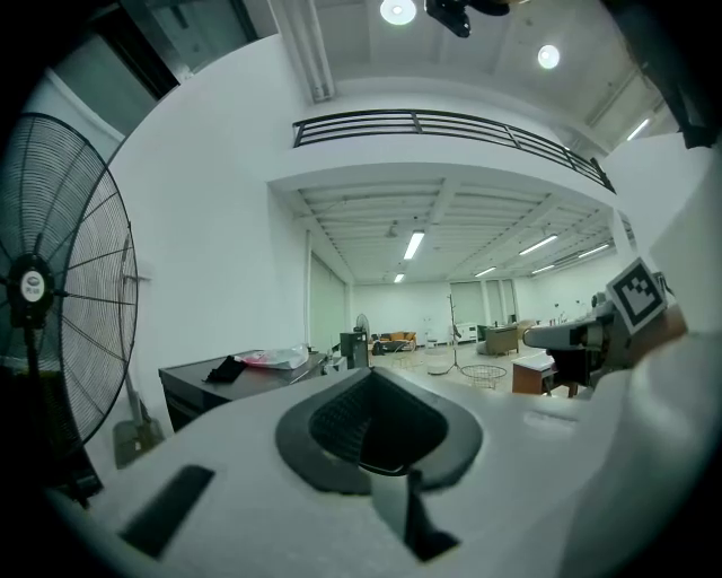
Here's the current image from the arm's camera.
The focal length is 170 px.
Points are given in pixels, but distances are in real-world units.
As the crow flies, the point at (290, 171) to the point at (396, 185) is 1.25 m.
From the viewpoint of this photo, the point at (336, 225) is 2.81 m away.
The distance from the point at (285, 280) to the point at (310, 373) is 1.50 m.
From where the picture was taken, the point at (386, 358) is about 4.80 m away.
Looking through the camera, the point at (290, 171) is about 1.42 m away.
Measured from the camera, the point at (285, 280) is 1.86 m away.
